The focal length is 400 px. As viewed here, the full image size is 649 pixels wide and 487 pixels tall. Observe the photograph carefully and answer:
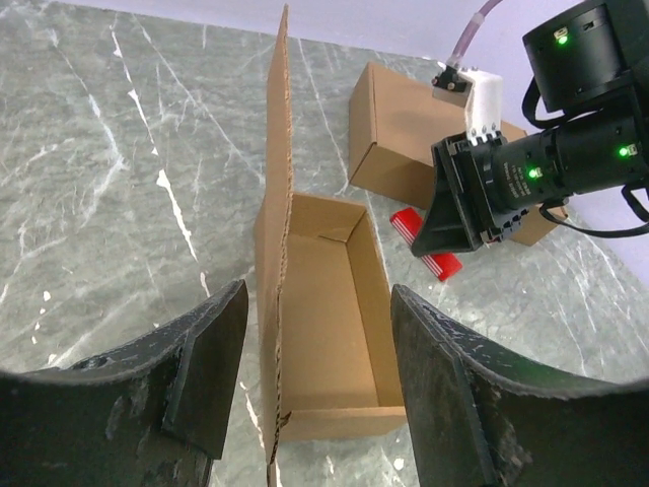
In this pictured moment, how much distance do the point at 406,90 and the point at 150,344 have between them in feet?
1.617

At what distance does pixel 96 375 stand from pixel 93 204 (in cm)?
29.1

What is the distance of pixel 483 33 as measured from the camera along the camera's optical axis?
769 mm

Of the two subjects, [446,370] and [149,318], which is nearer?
[446,370]

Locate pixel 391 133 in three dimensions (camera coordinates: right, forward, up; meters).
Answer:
(0.074, 0.429, 0.122)

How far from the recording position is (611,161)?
0.865 ft

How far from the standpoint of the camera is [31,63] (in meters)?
0.375

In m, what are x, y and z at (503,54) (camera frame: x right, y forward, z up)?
(0.340, 0.742, 0.362)

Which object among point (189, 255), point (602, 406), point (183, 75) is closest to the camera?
point (602, 406)

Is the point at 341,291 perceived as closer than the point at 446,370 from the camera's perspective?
No

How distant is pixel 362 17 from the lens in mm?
666

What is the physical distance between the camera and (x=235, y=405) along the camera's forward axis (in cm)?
26.1

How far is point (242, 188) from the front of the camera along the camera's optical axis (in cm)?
38.2

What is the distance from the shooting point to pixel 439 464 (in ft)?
0.310

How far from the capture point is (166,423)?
81 mm

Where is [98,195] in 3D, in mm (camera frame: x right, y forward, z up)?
(-181, 317, 41)

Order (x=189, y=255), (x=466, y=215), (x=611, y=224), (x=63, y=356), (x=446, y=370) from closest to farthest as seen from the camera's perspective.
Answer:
(x=446, y=370) → (x=63, y=356) → (x=189, y=255) → (x=466, y=215) → (x=611, y=224)

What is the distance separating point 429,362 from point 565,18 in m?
0.261

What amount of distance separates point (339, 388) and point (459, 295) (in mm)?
179

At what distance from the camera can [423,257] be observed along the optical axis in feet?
1.345

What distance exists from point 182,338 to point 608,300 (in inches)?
22.79

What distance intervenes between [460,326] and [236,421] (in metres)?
0.197

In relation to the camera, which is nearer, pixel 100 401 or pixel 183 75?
pixel 100 401
